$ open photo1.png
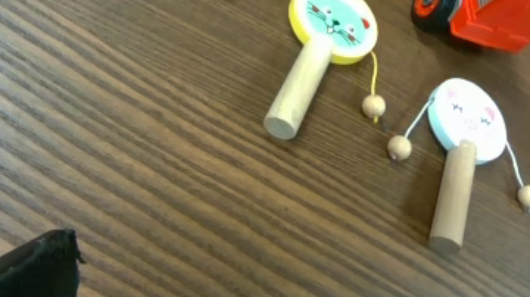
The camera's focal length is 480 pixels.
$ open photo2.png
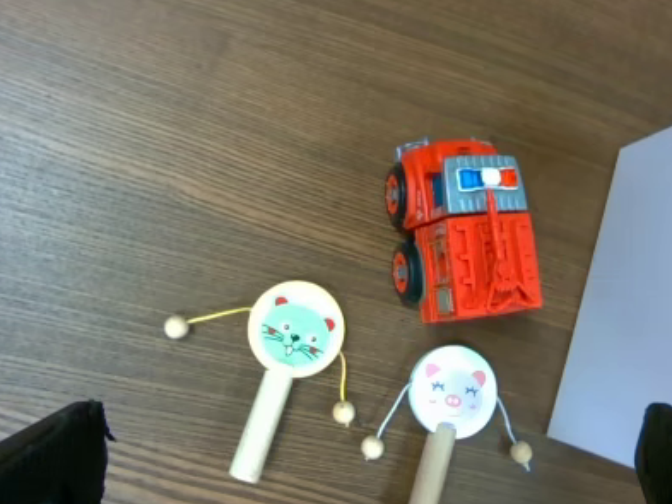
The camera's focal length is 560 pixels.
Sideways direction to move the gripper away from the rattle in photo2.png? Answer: Left.
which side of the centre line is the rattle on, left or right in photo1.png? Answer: Right.
